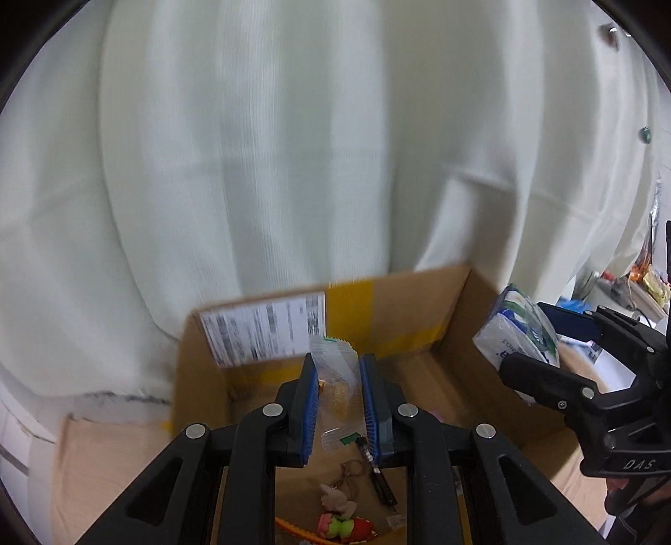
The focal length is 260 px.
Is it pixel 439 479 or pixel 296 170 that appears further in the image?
pixel 296 170

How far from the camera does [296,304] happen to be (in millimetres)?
253

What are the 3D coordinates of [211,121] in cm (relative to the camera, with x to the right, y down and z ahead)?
(-8.5, -11.3, 12.6)

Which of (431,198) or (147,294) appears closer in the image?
(147,294)

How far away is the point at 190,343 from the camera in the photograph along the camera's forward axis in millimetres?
197

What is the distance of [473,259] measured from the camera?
289 mm

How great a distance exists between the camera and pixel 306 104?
0.158 metres

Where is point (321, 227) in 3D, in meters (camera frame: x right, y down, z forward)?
(-0.018, -0.062, 0.235)

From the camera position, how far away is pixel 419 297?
30.3 cm

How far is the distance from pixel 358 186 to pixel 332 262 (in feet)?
0.270

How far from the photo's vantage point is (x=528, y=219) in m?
0.276

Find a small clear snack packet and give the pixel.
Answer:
[336, 373]

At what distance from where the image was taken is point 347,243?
0.262m

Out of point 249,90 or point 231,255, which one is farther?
point 231,255

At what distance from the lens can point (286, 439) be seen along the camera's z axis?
6.9 centimetres

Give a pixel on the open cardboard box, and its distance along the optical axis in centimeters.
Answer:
[424, 310], 31.8 centimeters

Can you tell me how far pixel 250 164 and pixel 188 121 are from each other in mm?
59

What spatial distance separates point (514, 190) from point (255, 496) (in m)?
0.273

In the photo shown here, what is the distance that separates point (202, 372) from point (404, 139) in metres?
0.291
